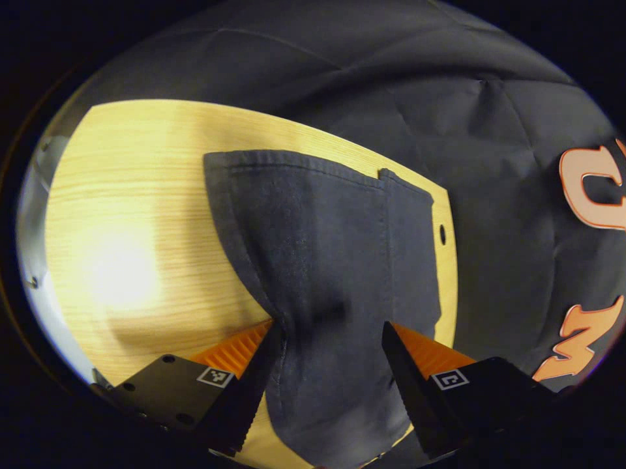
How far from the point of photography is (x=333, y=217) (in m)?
0.197

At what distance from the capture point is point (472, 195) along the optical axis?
0.527m

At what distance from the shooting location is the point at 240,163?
14.3 cm

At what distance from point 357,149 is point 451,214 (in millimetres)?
541

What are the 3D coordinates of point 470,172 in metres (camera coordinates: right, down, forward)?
(0.517, -0.240, 0.519)

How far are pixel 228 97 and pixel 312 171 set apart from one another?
0.507 meters

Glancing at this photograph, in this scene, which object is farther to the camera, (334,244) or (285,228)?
(334,244)

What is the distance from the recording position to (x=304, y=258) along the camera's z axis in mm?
169

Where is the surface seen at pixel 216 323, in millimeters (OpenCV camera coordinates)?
(-70, 71, 125)

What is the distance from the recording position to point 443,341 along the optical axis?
46.1 centimetres

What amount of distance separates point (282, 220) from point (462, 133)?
70.1cm

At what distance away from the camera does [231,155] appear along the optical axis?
0.141m

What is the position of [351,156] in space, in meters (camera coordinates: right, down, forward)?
(0.047, -0.112, 0.244)

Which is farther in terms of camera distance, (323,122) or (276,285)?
(323,122)

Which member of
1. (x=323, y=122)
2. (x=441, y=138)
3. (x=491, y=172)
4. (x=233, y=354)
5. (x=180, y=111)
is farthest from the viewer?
(x=323, y=122)

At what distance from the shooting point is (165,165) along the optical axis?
0.114 m

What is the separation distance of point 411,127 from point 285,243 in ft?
2.221

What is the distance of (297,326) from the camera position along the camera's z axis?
0.511 feet

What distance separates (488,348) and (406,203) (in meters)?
0.671

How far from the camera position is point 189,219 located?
4.95 inches

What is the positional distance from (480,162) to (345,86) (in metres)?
0.514

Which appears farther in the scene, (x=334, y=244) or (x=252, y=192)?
(x=334, y=244)

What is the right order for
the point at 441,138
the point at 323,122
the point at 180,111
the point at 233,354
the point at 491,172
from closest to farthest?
the point at 233,354, the point at 180,111, the point at 491,172, the point at 441,138, the point at 323,122
